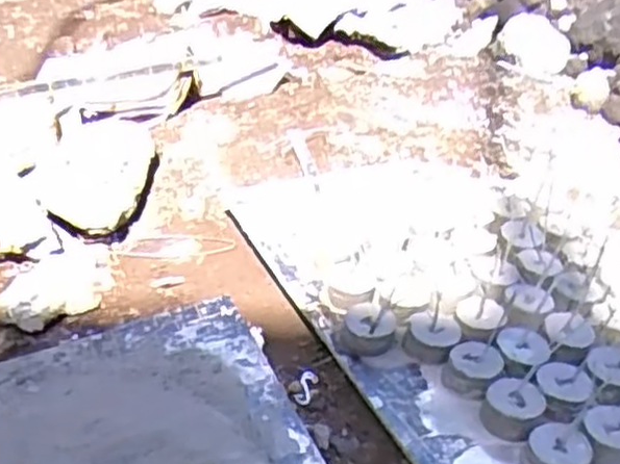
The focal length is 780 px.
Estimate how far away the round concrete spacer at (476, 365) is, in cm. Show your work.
Edge pixels: (442, 369), (504, 369)
Physical size ≈ 6.3 cm
Size in the image = 504 − 442 = 62 px
Depth = focal length × physical size ÷ size in the image = 780 × 6.3 ÷ 62 = 79.3 cm
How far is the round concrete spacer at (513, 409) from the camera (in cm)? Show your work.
Edge pixels: (480, 409), (546, 409)
Physical size ≈ 6.3 cm
Size in the image = 546 − 480 = 66 px
Depth = focal length × physical size ÷ size in the image = 780 × 6.3 ÷ 66 = 74.5 cm
